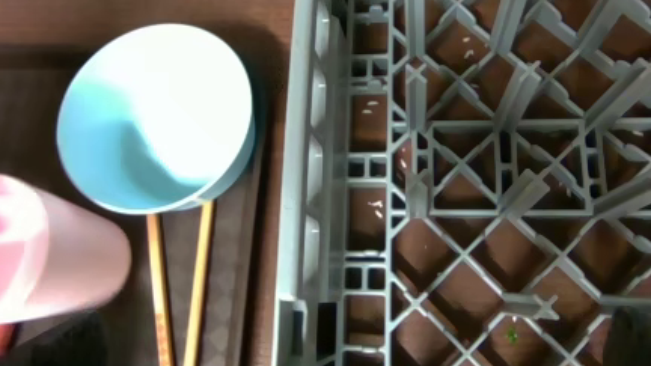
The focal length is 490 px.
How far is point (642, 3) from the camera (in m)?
0.30
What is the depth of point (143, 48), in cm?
30.3
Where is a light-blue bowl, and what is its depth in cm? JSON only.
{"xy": [155, 121], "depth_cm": 33.1}
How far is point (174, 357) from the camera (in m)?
0.30
